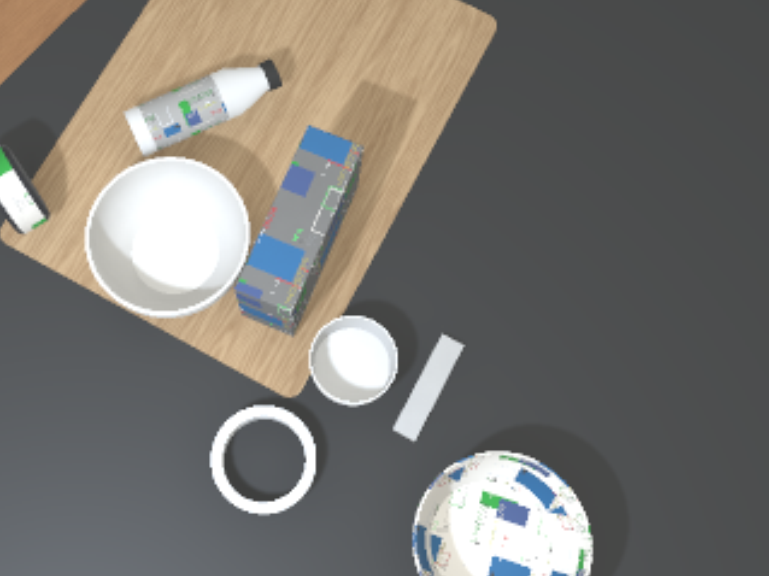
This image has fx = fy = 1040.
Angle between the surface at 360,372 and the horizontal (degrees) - 0°
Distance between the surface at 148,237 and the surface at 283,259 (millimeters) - 183 mm
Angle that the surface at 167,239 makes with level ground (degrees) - 0°
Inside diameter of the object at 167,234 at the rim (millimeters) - 145 mm
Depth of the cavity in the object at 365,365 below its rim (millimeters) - 37 mm
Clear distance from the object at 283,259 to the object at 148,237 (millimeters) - 10 mm
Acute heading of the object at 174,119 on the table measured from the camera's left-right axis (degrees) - 27°
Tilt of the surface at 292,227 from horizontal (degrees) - 0°
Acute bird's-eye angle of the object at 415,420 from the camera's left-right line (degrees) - 62°
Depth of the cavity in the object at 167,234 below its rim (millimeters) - 60 mm
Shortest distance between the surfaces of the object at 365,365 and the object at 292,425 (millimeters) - 32 mm
